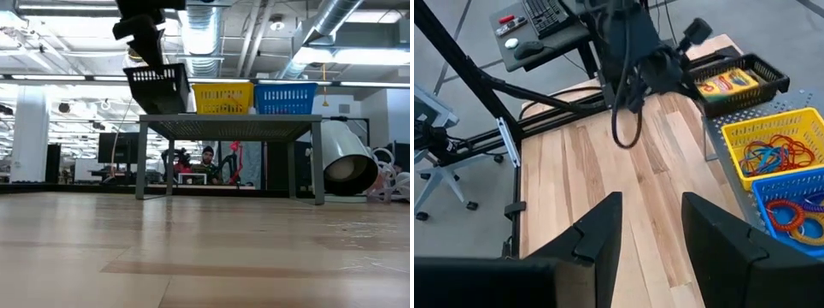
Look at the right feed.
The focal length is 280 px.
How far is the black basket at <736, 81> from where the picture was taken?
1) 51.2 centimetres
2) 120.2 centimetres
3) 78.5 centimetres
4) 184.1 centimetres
1
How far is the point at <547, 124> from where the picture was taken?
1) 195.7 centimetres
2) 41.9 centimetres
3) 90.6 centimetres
3
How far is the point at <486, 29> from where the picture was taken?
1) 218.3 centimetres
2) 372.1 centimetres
2
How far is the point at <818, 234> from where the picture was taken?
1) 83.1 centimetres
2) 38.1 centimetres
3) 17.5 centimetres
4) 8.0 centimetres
2
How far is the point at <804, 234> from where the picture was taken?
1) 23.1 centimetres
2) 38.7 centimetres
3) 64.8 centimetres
2
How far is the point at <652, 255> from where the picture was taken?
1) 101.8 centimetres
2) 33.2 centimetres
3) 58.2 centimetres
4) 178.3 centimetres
3
